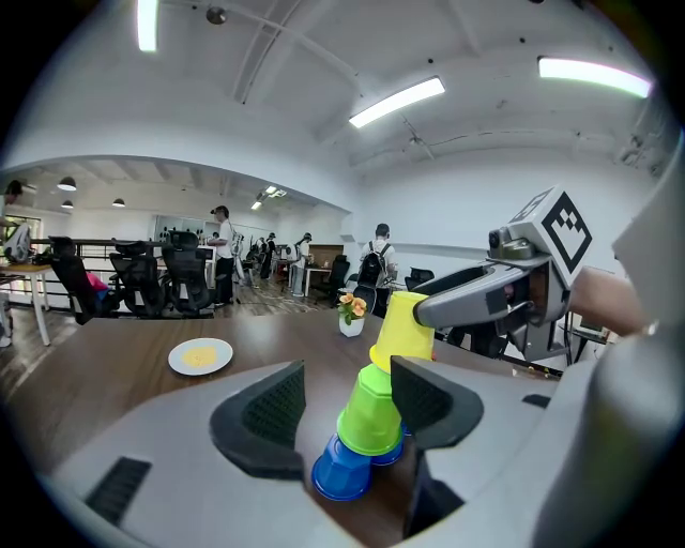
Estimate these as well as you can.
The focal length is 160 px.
What's the depth of the yellow cup seen at (401,335) in this frame? I need it in meters. Digits only. 0.14
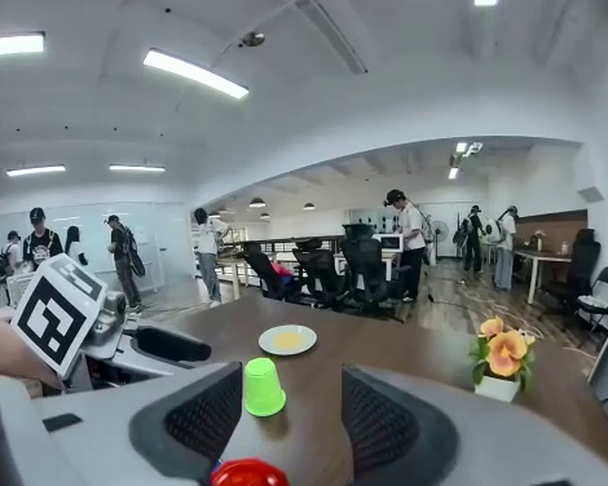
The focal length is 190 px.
What's the depth of point (307,359) in this frame? I need it in meters. Digits only. 0.39
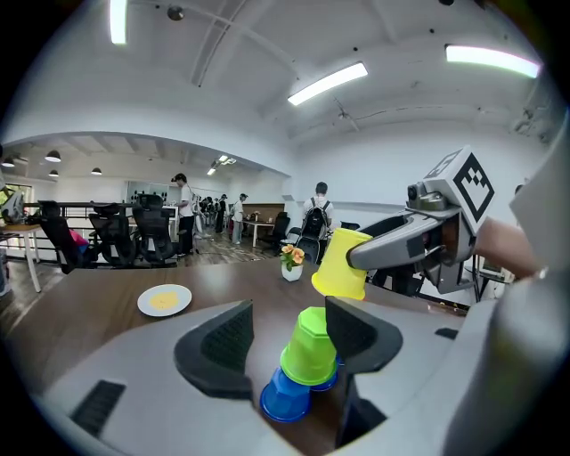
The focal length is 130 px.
What's the depth of the green cup seen at (312,346) in this frame? I need it in meters. Digits only. 0.11
